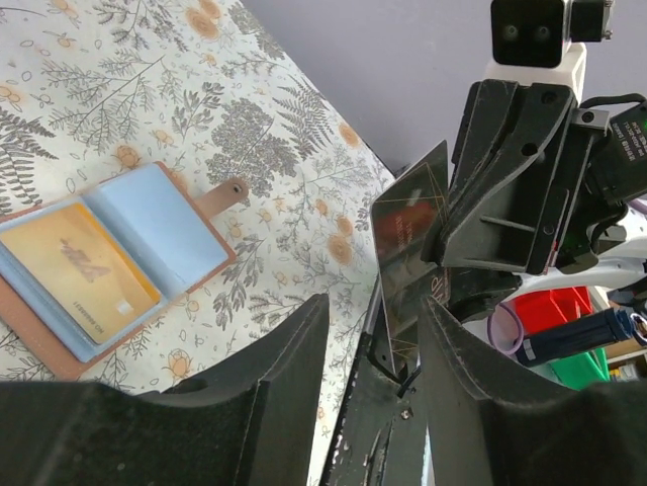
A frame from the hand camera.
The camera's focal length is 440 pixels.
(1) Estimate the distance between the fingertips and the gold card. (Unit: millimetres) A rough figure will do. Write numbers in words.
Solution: two hundred thirty-six millimetres
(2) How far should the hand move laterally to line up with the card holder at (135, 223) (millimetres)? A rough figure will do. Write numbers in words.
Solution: one hundred seventy-seven millimetres left
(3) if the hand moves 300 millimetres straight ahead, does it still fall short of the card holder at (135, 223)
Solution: no
